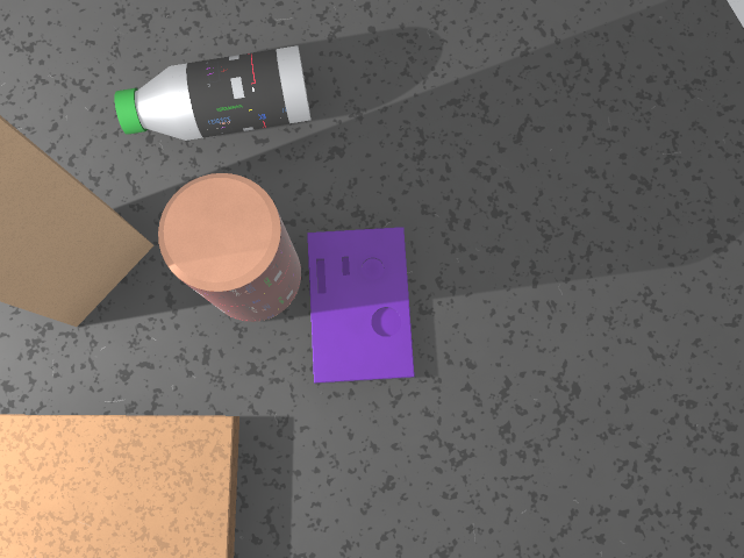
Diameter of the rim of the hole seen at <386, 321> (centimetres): 2.0 cm
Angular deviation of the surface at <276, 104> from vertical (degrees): 39 degrees
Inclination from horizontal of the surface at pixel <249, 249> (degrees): 0 degrees
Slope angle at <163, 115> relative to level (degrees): 50 degrees
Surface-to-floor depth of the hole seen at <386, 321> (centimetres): 0.4 cm
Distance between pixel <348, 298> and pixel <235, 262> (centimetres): 12.6 cm
